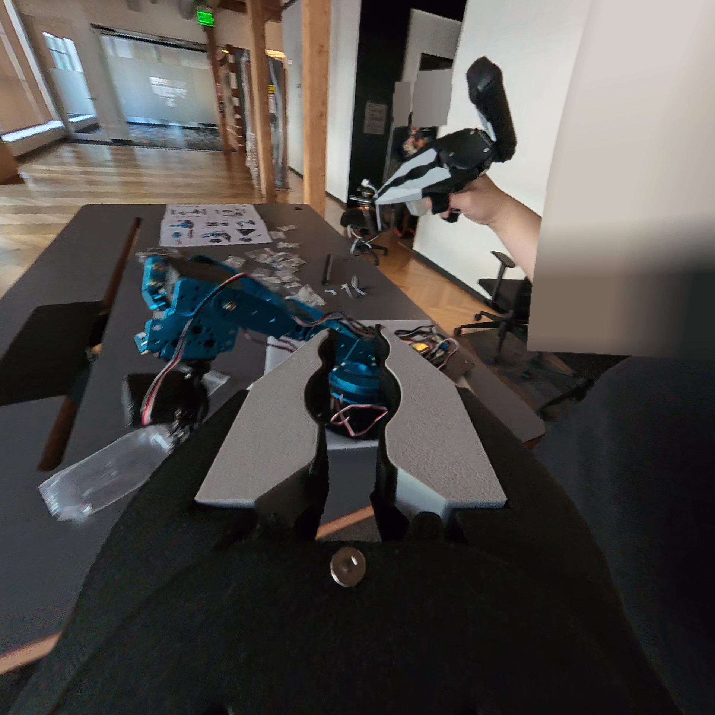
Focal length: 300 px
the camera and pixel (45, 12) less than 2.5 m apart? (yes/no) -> No.
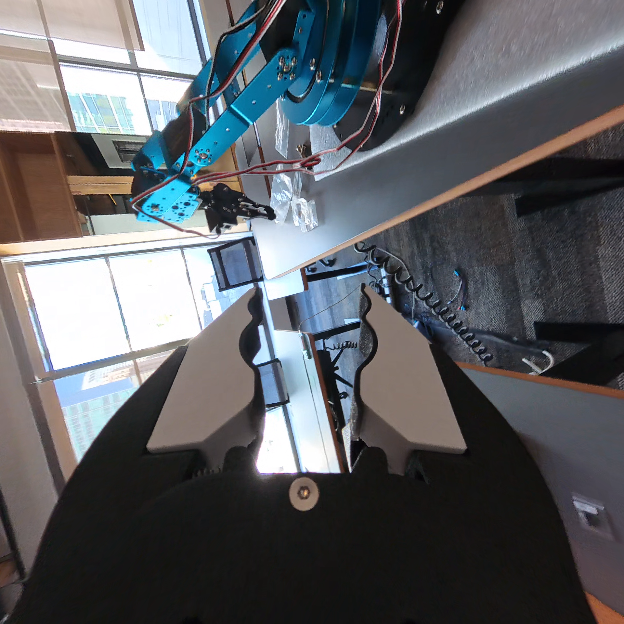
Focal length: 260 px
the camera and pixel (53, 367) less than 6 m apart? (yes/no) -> Yes.
